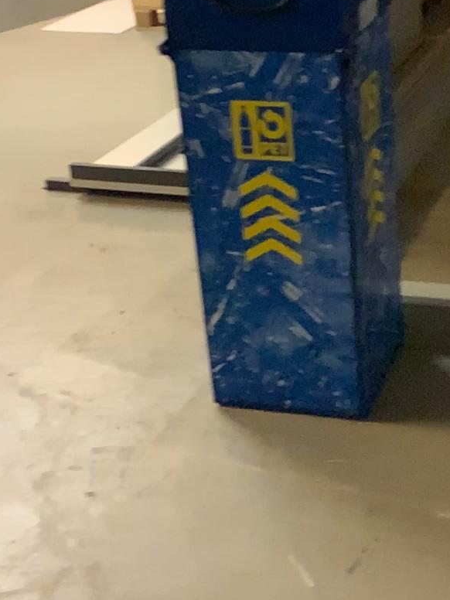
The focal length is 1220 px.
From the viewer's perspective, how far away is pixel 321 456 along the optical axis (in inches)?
104

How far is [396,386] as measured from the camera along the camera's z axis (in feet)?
9.33

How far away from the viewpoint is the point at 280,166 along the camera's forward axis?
2.50 meters

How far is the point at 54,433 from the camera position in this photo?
9.24 ft

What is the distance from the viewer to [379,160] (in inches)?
107

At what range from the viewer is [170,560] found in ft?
7.79

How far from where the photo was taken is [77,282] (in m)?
3.51

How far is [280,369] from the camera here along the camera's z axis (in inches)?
108

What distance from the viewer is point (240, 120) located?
247 cm
